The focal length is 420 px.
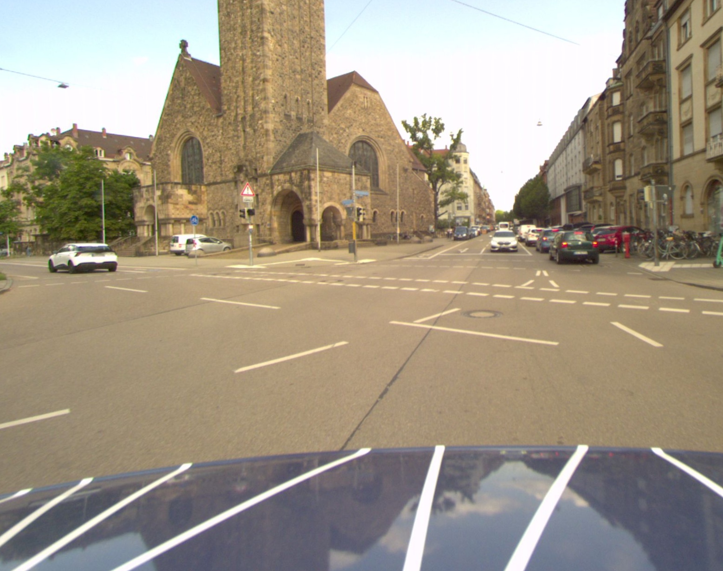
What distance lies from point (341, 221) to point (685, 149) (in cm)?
2660

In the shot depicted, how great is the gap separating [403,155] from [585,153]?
2700 cm

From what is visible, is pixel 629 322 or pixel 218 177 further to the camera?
pixel 218 177

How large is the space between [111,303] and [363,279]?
7.14m

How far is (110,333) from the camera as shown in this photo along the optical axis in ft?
28.5

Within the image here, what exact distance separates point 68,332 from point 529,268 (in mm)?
15277

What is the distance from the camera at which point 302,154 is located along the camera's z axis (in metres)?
37.0

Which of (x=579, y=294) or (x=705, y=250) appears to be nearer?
(x=579, y=294)

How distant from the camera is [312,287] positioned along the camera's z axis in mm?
13832

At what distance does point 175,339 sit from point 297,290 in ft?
19.1

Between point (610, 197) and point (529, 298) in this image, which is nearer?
point (529, 298)

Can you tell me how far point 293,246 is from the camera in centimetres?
3692

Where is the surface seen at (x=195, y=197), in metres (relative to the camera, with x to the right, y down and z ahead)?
(-15.81, -8.83, 44.63)

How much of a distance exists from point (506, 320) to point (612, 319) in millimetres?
2029

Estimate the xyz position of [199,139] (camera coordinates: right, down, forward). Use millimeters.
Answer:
(-16219, -15259, 46126)

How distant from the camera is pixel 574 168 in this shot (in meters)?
64.3

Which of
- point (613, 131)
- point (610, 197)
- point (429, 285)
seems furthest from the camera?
point (610, 197)

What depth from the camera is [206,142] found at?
1753 inches

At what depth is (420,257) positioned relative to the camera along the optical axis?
27208 millimetres

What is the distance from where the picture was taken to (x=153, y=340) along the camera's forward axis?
7.93 metres

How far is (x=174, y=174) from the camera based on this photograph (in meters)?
49.9

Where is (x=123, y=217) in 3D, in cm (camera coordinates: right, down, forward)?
(-2825, -865, 5746)

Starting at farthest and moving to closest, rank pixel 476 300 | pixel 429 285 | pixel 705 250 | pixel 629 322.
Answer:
1. pixel 705 250
2. pixel 429 285
3. pixel 476 300
4. pixel 629 322
